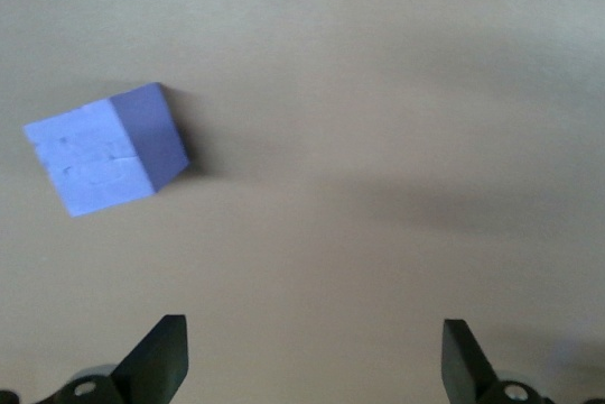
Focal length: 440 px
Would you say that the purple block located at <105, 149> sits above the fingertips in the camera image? yes
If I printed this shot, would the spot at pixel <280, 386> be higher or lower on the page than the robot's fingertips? lower
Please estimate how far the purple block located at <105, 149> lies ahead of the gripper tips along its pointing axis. 9.5 cm
